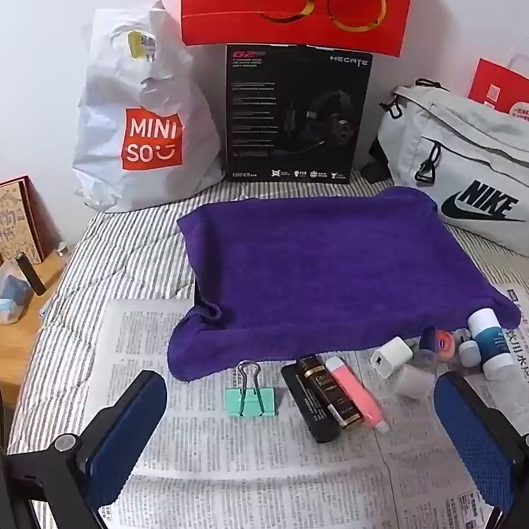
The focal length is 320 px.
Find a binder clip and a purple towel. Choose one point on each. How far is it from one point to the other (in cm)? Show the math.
Binder clip: pixel (241, 403), depth: about 25.3 cm
Purple towel: pixel (293, 276), depth: about 37.2 cm
Offset in the image plane: about 11.7 cm
Depth offset = 37.2 - 25.3 = 11.9 cm
Total distance = sqrt(offset in the image plane^2 + depth offset^2) = sqrt(11.7^2 + 11.9^2) = 16.7 cm
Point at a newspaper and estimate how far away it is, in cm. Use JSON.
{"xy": [226, 506], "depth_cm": 19.5}
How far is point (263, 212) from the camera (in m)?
0.417
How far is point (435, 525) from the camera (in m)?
0.191
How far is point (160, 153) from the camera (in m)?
0.369
